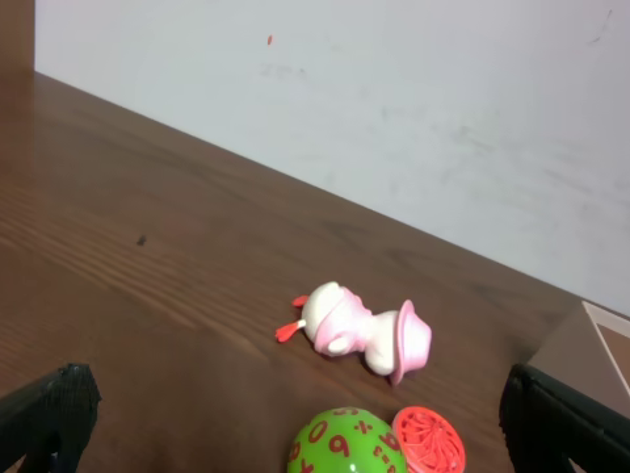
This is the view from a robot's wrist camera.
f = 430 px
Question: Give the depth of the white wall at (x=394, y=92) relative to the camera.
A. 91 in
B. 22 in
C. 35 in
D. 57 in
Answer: B.

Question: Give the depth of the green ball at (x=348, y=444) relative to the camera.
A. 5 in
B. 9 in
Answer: B.

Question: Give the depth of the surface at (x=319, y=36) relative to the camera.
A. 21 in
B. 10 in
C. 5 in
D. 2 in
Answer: A.

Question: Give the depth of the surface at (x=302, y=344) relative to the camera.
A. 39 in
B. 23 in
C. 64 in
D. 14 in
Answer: D.

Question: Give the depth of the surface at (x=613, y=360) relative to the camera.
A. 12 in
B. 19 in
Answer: A.

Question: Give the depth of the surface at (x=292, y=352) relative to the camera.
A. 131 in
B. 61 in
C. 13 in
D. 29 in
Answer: C.

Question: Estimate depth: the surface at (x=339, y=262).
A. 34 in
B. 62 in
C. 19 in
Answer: C.

